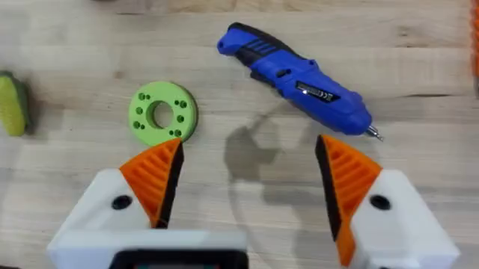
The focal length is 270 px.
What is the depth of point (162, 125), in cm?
37.8
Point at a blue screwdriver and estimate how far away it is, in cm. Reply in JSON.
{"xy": [290, 72], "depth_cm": 31.9}
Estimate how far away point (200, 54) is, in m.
0.372
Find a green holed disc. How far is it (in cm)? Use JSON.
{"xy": [159, 92], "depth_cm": 36.0}
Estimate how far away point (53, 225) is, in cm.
40.6
